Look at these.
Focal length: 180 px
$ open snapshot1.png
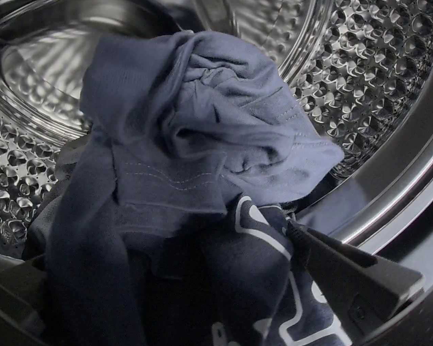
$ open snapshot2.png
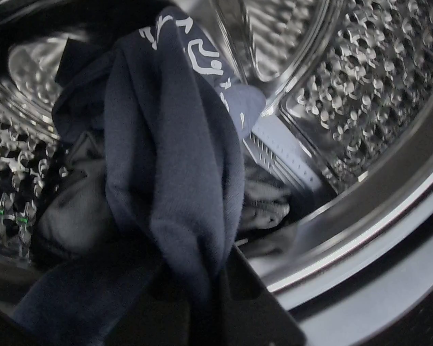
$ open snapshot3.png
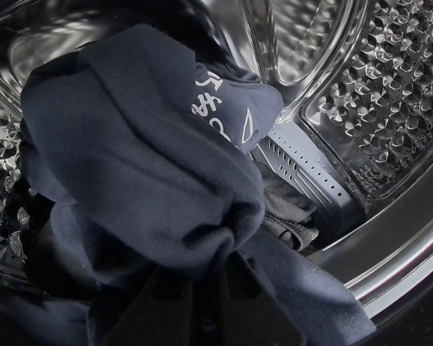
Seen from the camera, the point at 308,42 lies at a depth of 191 mm.
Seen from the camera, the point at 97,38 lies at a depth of 115 mm.
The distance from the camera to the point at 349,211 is 163 mm.
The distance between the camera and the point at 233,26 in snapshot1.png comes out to 172 mm.
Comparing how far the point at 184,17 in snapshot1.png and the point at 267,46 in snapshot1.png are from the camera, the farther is the point at 267,46 in snapshot1.png.
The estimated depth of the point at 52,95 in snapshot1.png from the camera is 162 mm.
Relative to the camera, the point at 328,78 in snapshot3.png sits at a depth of 219 mm.
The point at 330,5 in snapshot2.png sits 162 mm from the camera.
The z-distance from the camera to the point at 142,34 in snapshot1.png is 141 mm.
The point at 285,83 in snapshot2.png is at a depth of 263 mm.
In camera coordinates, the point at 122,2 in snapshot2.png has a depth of 99 mm.
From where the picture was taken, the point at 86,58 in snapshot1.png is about 144 mm away.
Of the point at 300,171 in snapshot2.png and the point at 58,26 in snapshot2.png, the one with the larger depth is the point at 300,171 in snapshot2.png.
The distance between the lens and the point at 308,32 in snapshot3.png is 182 mm.
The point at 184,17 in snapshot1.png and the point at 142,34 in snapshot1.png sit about 50 mm from each other.
